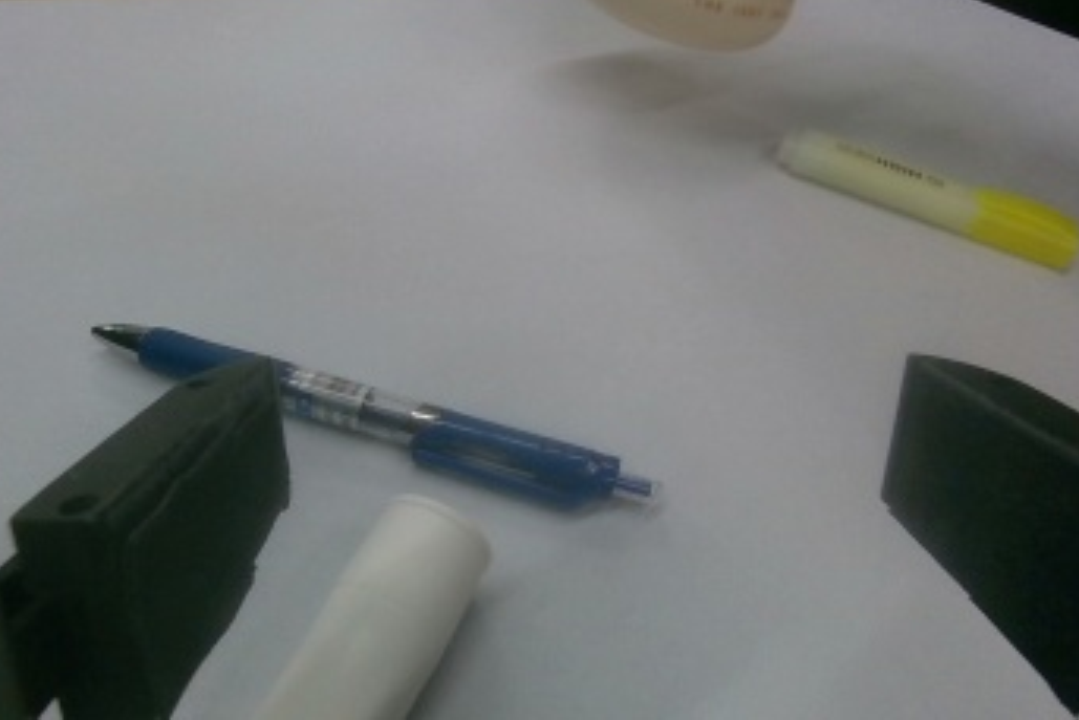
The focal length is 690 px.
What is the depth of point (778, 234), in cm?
26.5
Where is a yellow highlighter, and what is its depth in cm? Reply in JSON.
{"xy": [998, 218], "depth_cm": 27.3}
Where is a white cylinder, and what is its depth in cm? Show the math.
Location: (360, 671)
Endpoints: (328, 597), (436, 662)
Size in the image = sqrt((436 - 328)^2 + (662 - 597)^2) = 126 px
Actual size: about 2.3 cm
Distance from the camera = focal length * actual size / size in the image = 690 * 2.3 / 126 = 12.6 cm
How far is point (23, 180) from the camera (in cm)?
23.0
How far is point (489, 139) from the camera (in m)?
0.290
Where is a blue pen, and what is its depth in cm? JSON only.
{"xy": [548, 470], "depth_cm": 16.3}
